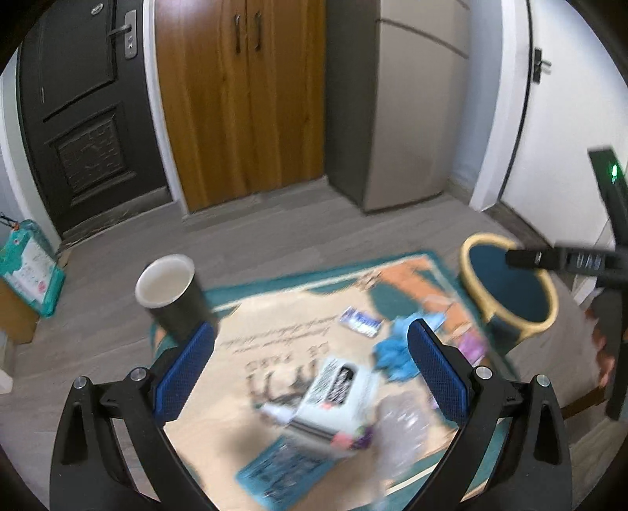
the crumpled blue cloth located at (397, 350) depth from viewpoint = 257 mm
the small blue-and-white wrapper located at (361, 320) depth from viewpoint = 329 mm
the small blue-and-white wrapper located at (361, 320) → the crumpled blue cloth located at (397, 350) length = 81 mm
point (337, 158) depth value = 959 mm
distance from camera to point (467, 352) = 264 mm
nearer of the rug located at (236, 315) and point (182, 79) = the rug located at (236, 315)
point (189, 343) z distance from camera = 86 mm
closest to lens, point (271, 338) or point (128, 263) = point (271, 338)
